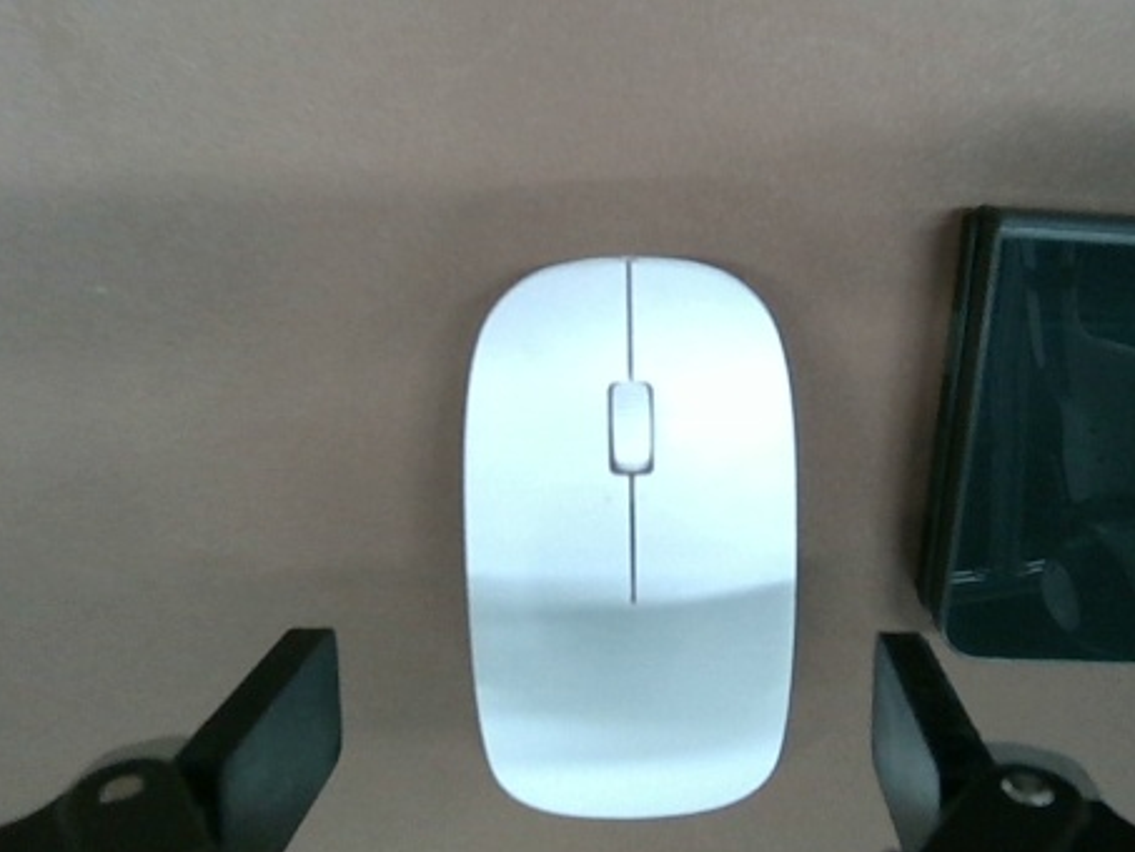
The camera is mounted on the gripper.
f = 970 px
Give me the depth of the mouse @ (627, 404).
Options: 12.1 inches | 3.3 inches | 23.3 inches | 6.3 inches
6.3 inches
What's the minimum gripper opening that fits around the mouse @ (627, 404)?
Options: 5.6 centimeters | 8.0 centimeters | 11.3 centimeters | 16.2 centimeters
5.6 centimeters
